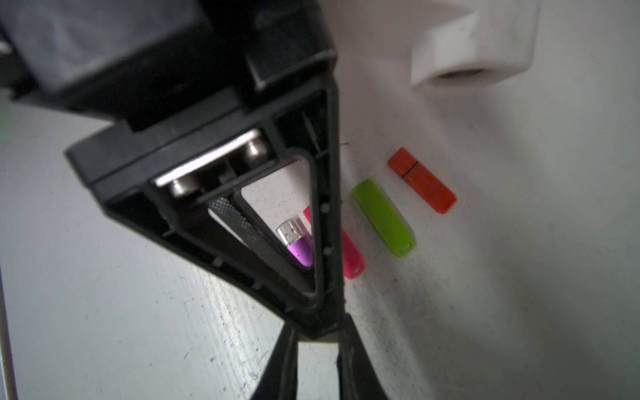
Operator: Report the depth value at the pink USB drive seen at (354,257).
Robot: The estimated depth of the pink USB drive seen at (354,257) from the camera is 15.9 cm.
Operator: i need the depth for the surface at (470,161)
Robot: The depth of the surface at (470,161) is 18.2 cm.
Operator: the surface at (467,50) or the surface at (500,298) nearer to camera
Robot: Out of the surface at (467,50) and the surface at (500,298), closest to the camera is the surface at (467,50).
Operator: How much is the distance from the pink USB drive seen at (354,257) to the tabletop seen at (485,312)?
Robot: The distance from the pink USB drive seen at (354,257) to the tabletop seen at (485,312) is 9.8 cm.
